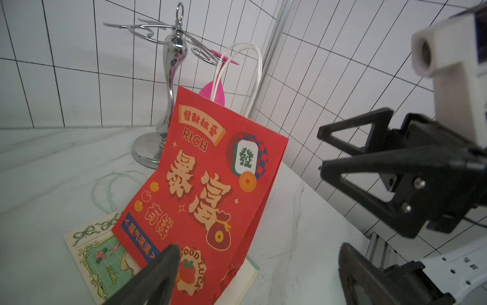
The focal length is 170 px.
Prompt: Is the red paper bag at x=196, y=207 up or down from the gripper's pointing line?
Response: down

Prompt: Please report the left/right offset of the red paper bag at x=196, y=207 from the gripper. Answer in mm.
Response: left by 81 millimetres

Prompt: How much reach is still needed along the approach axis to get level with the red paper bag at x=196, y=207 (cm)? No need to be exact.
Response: 13 centimetres

